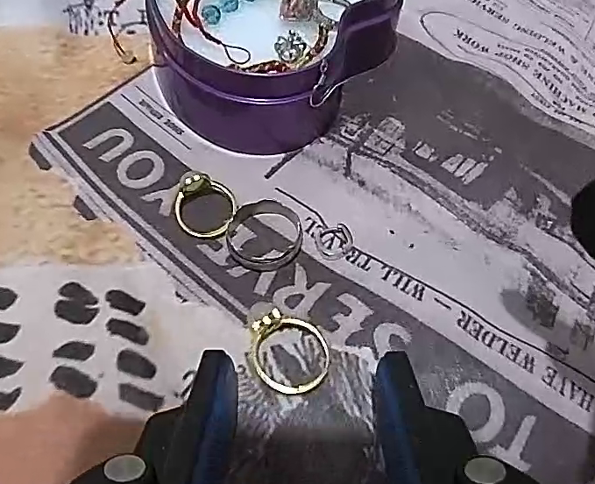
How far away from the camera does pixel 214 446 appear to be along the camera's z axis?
0.091 metres

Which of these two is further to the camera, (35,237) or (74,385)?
(35,237)

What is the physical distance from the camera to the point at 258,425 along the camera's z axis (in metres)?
0.119

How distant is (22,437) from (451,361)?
0.106 m

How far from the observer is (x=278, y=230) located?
0.523 ft

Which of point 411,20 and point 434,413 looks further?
point 411,20

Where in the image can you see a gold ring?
(204, 206)

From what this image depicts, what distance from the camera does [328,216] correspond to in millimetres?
162

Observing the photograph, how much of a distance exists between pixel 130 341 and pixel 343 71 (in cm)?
11.6

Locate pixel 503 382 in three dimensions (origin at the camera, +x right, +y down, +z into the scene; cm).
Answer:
(5.5, 3.8, 13.3)

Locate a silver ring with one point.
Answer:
[265,235]

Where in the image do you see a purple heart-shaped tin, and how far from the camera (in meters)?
[259,90], 0.157 meters

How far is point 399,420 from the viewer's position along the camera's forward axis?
9.6 centimetres

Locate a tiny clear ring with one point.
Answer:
(334, 239)

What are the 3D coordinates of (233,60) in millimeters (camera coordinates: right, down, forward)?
(-22, -61, 174)

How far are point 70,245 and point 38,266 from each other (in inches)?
0.48

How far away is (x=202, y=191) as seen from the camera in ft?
0.544

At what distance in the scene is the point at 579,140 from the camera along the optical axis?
0.182 metres

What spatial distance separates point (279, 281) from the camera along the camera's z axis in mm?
149

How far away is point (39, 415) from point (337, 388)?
0.072m

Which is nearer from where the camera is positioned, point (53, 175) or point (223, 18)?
point (53, 175)
